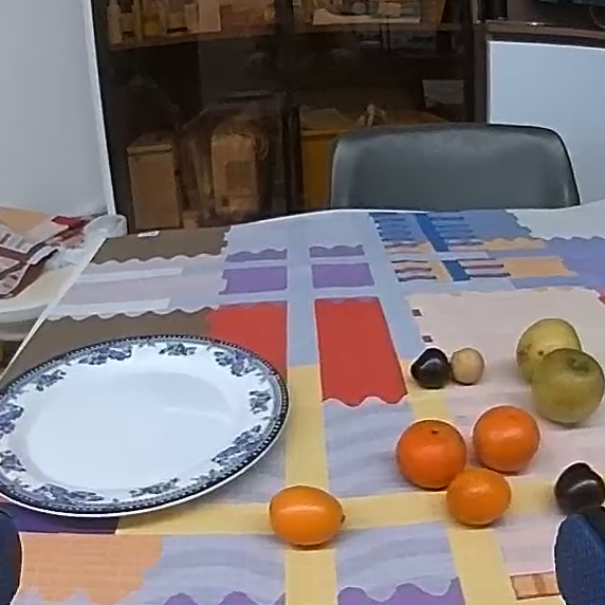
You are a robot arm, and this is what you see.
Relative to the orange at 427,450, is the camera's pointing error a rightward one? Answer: no
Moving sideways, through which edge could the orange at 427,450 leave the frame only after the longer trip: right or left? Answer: left
